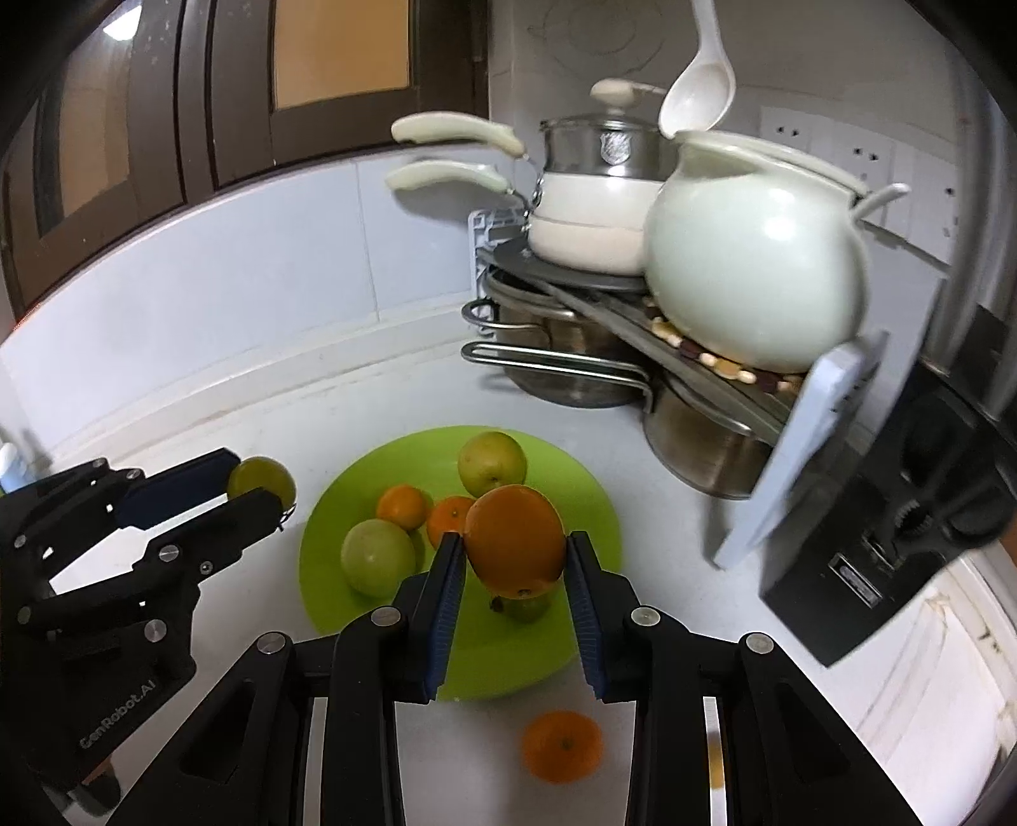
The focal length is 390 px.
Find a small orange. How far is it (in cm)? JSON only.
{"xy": [563, 744], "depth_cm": 13.9}
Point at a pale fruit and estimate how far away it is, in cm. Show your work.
Pixel: (492, 460)
Edges: (458, 471), (523, 451)
Size in pixels = √((523 - 458)² + (471 - 451)²) = 68 px
Actual size ≈ 4.8 cm
Depth = focal length · actual size / size in pixels = 390 · 4.8 / 68 = 27.5 cm
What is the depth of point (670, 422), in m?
0.300
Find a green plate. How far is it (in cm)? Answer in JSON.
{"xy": [499, 655], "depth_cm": 19.7}
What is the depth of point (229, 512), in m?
0.100
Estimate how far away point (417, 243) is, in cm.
41.4
